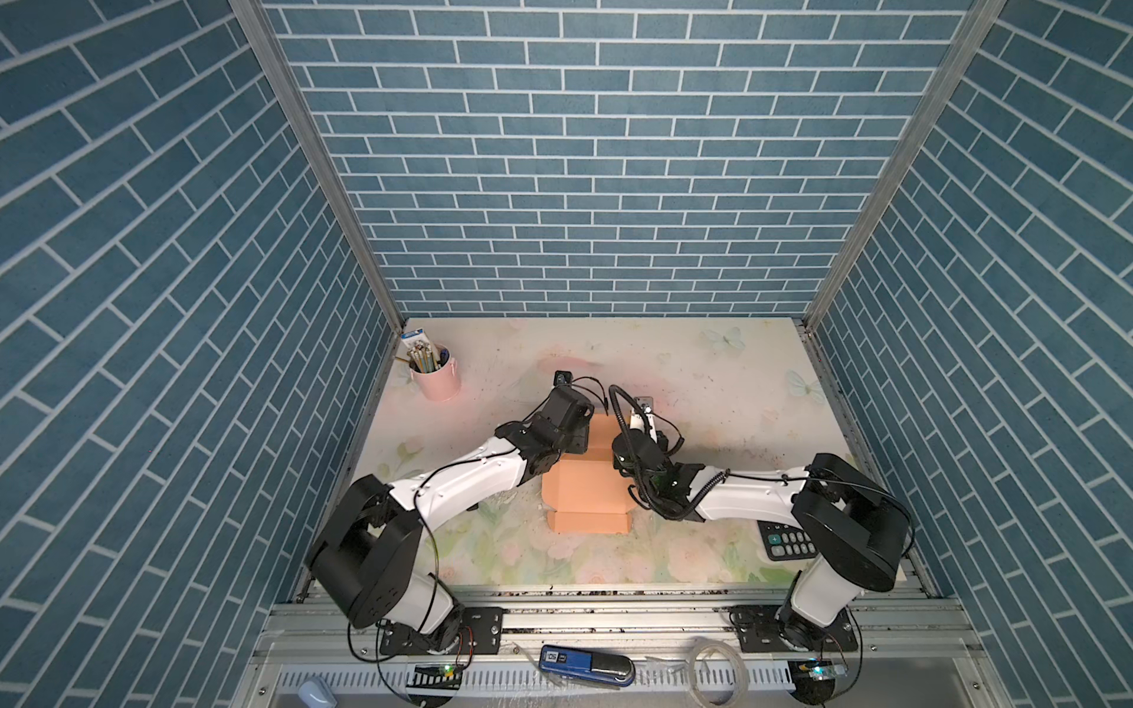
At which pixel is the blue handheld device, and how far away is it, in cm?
(557, 661), 69.2 cm
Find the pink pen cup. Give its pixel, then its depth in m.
(444, 383), 1.042 m
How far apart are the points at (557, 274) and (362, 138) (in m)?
0.511
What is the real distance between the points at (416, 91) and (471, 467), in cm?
72.1
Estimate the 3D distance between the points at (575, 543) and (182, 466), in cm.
62.6
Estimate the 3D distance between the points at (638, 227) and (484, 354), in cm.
51.6
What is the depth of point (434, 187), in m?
0.958
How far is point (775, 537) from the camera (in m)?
0.844
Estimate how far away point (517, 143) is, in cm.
88.6
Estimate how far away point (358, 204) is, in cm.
99.2
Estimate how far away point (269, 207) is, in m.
0.777
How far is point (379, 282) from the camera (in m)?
1.133
